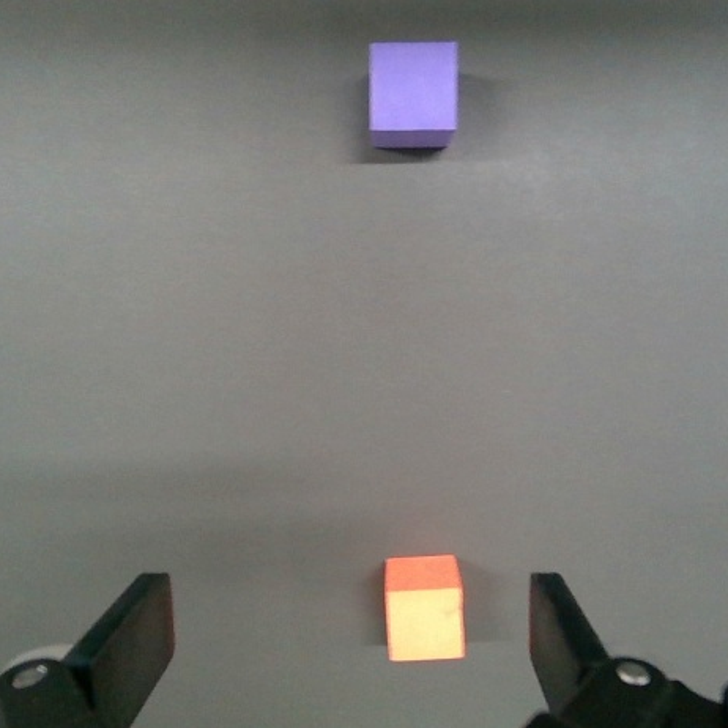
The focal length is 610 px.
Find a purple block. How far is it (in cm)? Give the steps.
Position in the image: (412, 76)
Edges: (369, 94), (457, 94)
Size in the image = 457 - 369 = 88 px
Physical size ~ 6.3 cm
Distance from the camera = focal length * physical size / size in the image = 610 * 6.3 / 88 = 43.7 cm
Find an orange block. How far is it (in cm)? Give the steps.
Position in the image: (426, 629)
Edges: (422, 557), (426, 660)
Size in the image = sqrt((426 - 422)**2 + (660 - 557)**2) = 103 px
Physical size ~ 8.3 cm
Distance from the camera = focal length * physical size / size in the image = 610 * 8.3 / 103 = 49.2 cm
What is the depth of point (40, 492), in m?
0.55
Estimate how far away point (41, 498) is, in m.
0.55
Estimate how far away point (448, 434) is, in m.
0.53
